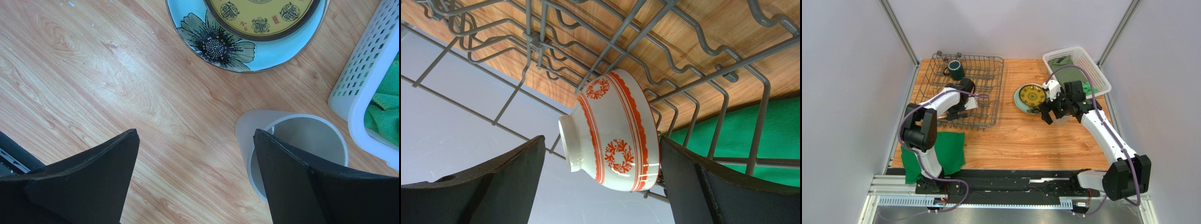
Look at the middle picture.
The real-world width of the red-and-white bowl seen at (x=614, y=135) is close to 2.9 inches.
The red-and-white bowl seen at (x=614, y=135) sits 5.6 inches from the camera.
